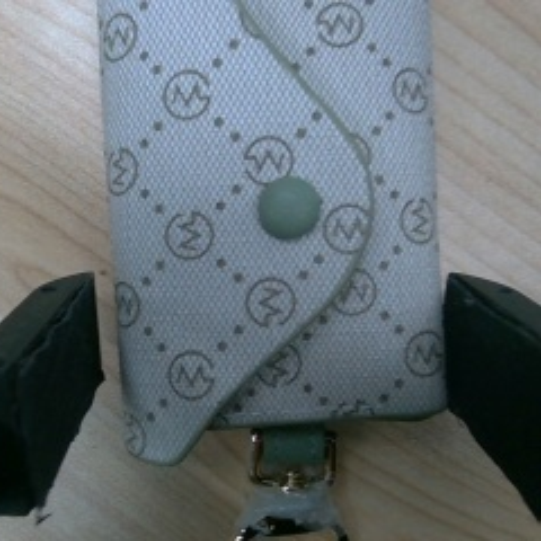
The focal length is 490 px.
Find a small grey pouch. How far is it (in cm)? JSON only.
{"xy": [269, 213], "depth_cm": 8.4}
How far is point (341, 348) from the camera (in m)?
0.090
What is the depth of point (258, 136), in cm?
8.4
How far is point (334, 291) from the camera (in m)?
0.084
